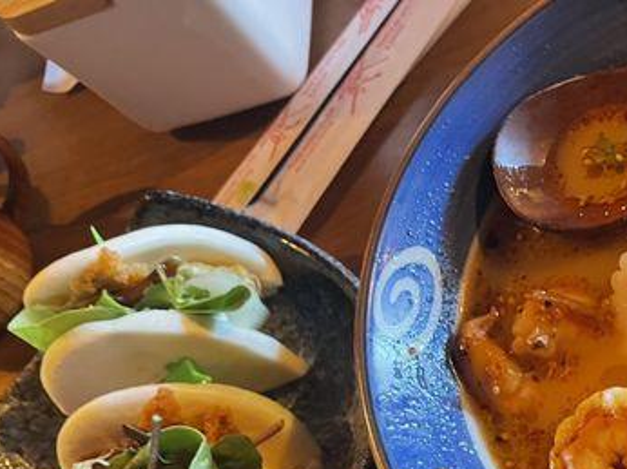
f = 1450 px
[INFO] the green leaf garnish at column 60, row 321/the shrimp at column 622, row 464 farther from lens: the green leaf garnish
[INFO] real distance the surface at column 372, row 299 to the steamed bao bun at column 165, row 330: 7.9 centimeters
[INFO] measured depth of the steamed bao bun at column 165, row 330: 45.6 centimeters
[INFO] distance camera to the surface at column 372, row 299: 41.5 centimeters
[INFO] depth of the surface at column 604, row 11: 45.0 centimeters
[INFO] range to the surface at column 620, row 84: 44.9 centimeters
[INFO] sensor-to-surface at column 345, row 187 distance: 51.3 centimeters
